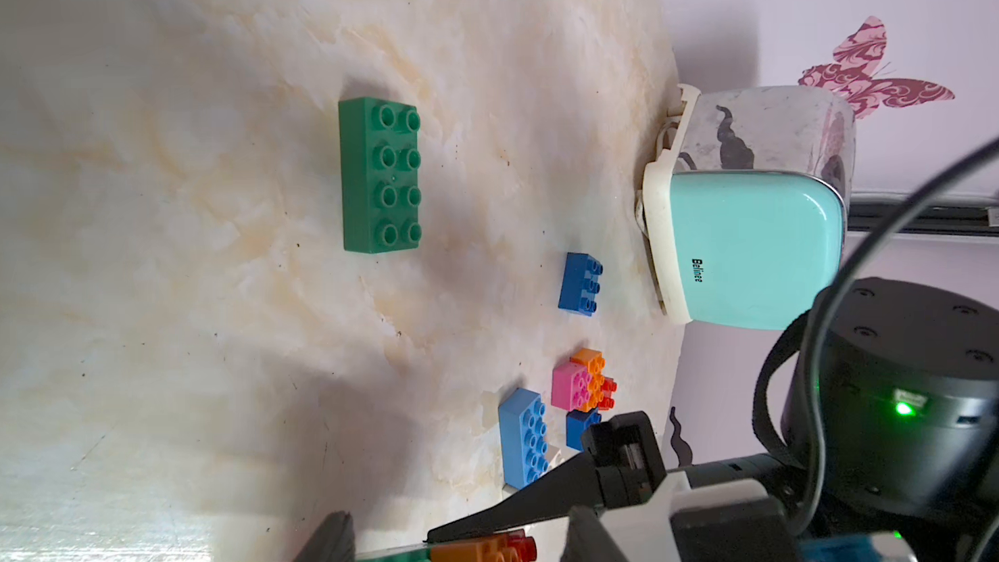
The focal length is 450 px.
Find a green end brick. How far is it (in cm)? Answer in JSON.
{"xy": [379, 125], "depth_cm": 19.1}
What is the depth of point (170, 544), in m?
0.164
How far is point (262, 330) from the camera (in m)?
0.183
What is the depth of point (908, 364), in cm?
14.5
